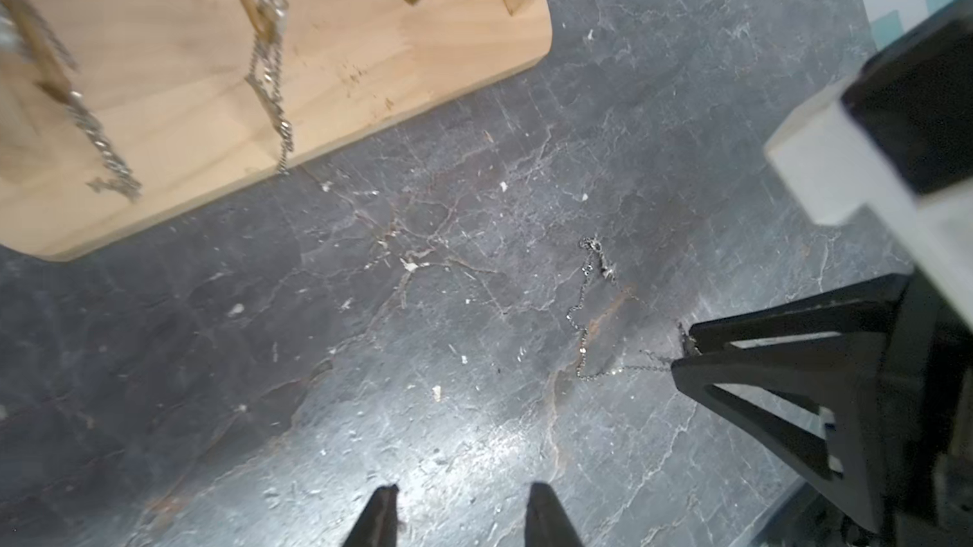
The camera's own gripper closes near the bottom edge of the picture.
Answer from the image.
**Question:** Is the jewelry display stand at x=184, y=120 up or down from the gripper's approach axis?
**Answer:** up

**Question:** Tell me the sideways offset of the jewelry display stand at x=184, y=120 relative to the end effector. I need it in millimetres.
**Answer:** left 97 mm

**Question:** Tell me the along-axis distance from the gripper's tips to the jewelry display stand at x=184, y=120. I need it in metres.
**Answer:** 0.098 m

